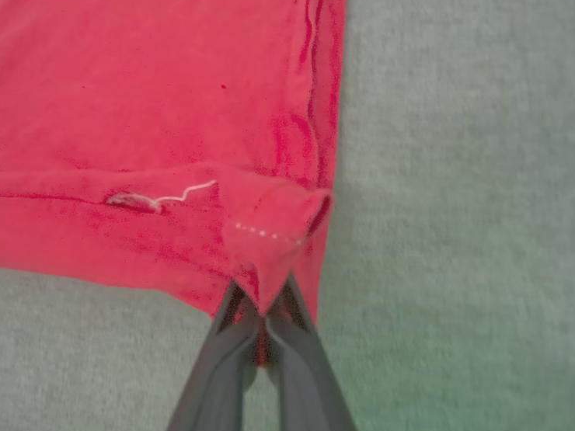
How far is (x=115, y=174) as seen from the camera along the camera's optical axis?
15.2cm

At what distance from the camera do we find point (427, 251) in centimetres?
13.2

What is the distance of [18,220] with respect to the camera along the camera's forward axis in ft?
0.51

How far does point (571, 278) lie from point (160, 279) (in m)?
0.13

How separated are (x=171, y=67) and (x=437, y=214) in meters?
0.12

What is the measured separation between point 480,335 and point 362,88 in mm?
97

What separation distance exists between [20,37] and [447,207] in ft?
0.74

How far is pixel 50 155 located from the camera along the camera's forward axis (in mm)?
166

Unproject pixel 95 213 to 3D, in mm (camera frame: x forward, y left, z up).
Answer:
(150, 78, 0)

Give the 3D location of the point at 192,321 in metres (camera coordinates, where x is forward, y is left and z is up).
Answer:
(0.141, 0.035, -0.040)

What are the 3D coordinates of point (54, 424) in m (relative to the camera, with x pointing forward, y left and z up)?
(0.147, 0.094, -0.085)

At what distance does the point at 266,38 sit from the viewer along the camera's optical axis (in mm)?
158

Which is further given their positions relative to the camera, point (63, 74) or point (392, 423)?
point (63, 74)

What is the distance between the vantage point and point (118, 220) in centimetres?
14.8

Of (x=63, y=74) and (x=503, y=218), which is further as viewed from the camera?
(x=63, y=74)

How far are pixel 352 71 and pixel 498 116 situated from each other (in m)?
0.06

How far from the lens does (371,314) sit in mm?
131

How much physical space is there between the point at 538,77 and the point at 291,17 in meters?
0.10

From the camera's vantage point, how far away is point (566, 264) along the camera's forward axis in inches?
4.85

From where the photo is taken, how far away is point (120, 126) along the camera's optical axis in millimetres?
162
